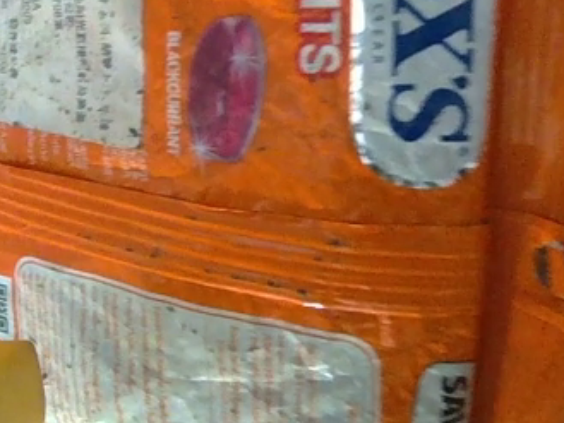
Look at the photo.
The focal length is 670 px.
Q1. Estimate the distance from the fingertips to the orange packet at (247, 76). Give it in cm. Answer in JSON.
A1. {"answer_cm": 4.2}

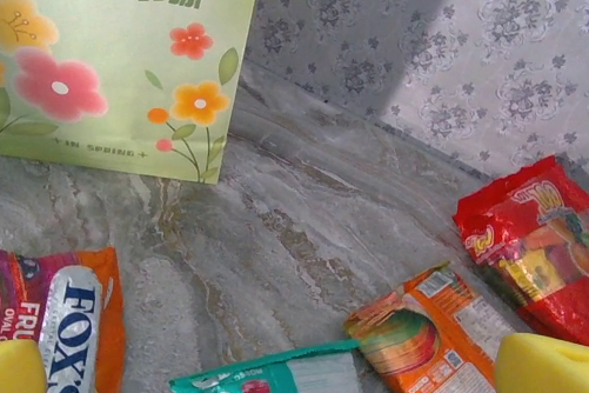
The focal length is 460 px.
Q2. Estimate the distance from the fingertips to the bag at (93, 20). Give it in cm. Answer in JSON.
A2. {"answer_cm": 27.0}

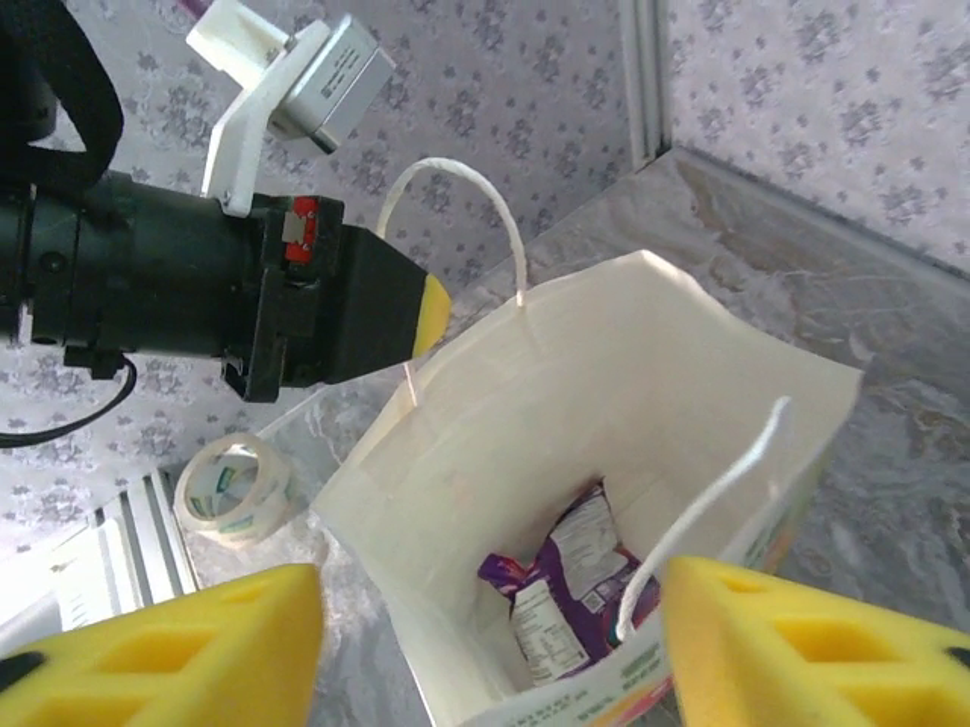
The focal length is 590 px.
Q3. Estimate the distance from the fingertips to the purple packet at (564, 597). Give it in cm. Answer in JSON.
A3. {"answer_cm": 34.8}

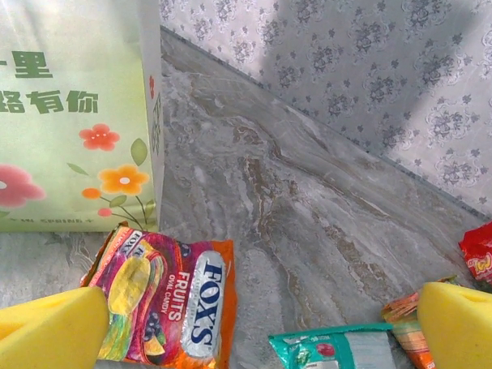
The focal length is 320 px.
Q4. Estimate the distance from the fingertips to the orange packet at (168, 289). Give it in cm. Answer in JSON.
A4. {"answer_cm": 23.1}

